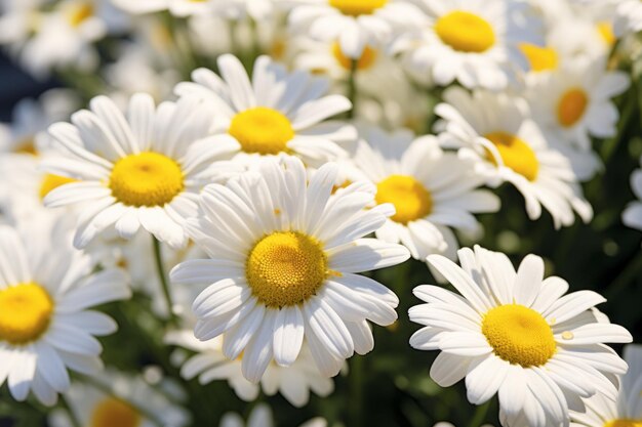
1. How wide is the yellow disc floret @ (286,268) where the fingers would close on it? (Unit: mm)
It's about 20mm across.
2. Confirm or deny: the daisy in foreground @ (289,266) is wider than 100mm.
no
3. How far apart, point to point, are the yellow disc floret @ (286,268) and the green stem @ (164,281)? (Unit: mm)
Roughly 50mm in a straight line.
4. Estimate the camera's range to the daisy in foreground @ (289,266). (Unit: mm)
It's 265mm away.
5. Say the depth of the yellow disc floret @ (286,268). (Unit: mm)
It's about 265mm away.
